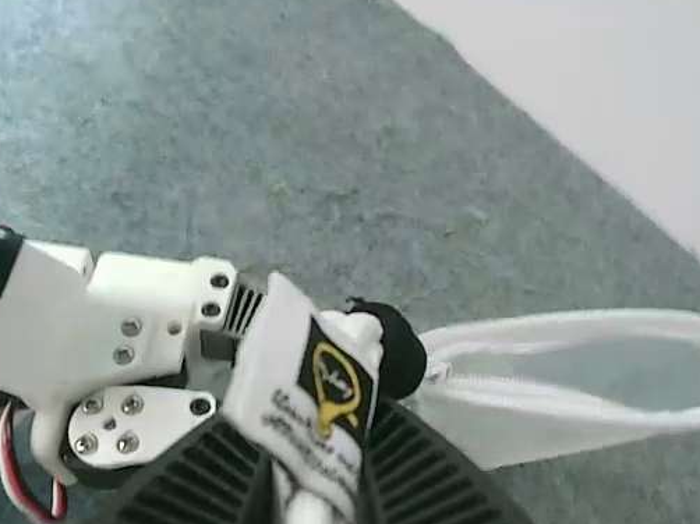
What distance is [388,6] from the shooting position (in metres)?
0.624

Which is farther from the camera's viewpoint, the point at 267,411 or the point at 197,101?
the point at 197,101

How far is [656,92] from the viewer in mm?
498

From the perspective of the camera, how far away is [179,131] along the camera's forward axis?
0.468m

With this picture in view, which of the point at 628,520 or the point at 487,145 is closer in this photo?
the point at 628,520

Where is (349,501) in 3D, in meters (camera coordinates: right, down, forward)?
(0.000, 0.039, 0.103)

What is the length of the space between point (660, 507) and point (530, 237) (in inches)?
8.21

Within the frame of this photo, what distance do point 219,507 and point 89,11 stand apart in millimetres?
520

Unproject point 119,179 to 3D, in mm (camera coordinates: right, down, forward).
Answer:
(-156, -56, 433)

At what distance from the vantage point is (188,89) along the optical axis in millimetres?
494

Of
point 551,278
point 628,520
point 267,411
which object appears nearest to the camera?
point 267,411

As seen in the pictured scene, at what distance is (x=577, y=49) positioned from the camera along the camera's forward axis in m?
0.527

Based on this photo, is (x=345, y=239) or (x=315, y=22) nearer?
(x=345, y=239)

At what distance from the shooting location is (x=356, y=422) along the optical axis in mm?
112

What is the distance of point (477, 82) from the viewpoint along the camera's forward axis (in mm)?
592

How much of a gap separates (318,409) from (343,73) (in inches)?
18.83

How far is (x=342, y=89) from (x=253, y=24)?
10.2 centimetres

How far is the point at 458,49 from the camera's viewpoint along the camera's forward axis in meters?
0.604

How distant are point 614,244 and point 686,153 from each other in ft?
0.298

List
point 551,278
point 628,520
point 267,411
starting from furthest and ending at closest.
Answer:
1. point 551,278
2. point 628,520
3. point 267,411

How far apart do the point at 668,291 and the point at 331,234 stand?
0.906ft

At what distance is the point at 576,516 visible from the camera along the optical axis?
373 mm

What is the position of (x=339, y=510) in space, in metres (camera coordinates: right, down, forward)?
(-0.002, 0.040, 0.101)
